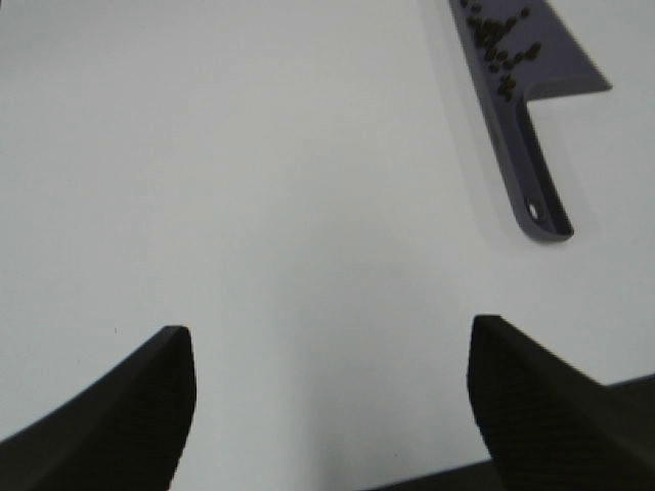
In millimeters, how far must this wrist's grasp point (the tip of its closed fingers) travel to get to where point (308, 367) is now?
229

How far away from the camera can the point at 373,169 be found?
414mm

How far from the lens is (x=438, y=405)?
322 mm

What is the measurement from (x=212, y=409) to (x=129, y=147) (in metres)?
0.237

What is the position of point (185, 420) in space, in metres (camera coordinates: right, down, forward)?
(-0.031, 0.044, 0.113)

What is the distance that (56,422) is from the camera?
78mm

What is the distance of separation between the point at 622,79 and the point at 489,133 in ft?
0.416

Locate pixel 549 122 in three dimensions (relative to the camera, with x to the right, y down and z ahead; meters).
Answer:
(0.185, -0.084, 0.421)

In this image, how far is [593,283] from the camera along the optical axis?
35.2 cm

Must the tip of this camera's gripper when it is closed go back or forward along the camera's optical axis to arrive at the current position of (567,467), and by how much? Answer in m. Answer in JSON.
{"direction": "back", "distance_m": 0.043}

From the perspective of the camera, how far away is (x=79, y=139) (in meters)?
0.448

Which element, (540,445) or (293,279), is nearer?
(540,445)

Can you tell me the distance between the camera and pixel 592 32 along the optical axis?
46.2cm

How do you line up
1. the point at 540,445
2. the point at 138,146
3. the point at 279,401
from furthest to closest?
the point at 138,146 > the point at 279,401 > the point at 540,445

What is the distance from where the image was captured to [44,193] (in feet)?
1.391

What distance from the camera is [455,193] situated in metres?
0.398

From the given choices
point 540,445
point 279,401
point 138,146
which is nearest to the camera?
point 540,445

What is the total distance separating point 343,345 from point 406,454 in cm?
7.8

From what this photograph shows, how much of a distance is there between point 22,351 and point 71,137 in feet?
0.621

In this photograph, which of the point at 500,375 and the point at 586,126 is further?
the point at 586,126

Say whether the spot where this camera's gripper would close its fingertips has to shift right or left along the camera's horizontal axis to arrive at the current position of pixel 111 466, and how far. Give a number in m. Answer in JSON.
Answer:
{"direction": "left", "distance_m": 0.033}

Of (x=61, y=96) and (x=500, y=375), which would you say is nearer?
(x=500, y=375)

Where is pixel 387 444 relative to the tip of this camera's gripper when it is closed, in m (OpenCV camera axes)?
(0.038, 0.104, 0.192)

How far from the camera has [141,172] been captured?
427 mm

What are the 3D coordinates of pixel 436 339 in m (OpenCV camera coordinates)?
(0.075, 0.079, 0.343)

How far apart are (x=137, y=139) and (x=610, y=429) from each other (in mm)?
436

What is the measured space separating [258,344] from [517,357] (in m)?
0.275
